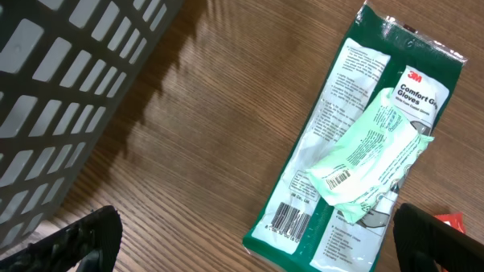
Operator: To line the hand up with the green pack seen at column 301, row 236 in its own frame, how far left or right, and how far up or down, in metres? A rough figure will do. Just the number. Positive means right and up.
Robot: 0.04, -0.15
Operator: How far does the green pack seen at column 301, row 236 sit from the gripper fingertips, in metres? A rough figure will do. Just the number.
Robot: 0.20
